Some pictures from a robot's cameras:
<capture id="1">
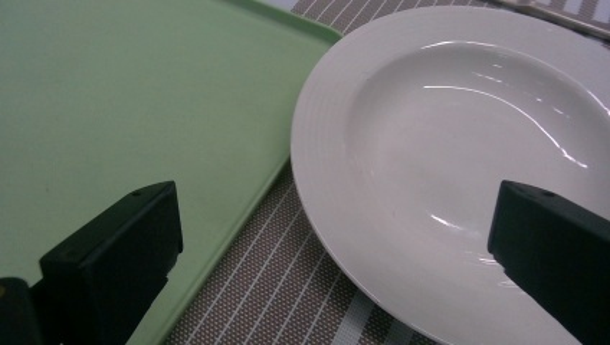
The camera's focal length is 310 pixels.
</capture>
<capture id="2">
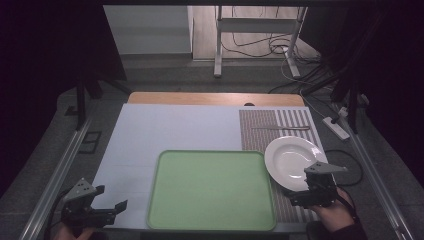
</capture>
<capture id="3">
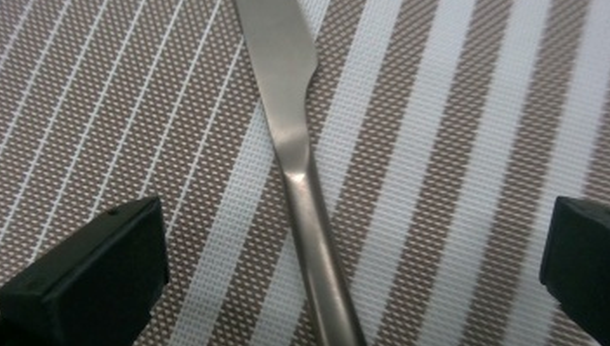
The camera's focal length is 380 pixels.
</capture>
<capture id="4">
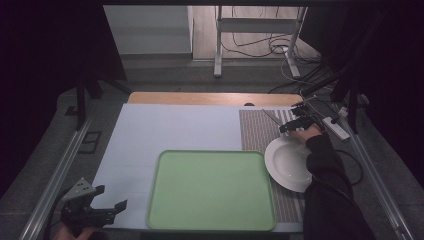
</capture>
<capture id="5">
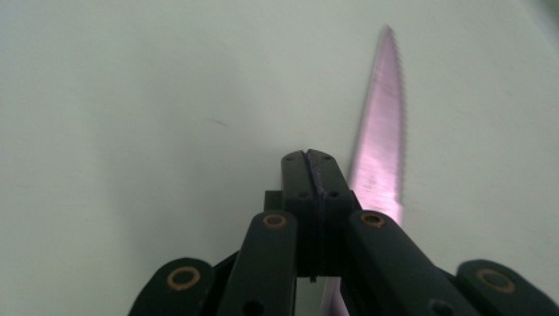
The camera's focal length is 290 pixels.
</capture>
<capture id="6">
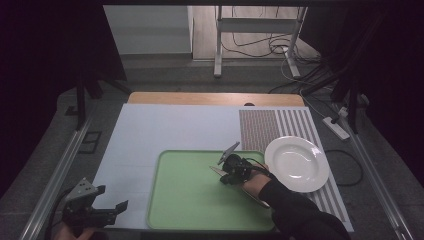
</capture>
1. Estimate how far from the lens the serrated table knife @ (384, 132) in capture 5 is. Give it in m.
0.110 m
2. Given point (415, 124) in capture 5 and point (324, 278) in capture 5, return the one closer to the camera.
point (324, 278) in capture 5
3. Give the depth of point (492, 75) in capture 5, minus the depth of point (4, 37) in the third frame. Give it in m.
-0.024 m
